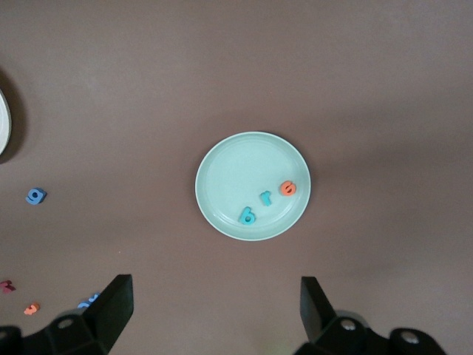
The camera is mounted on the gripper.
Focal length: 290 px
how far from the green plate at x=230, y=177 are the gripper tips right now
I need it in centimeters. roughly 35 centimeters
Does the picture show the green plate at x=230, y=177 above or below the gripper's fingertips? above
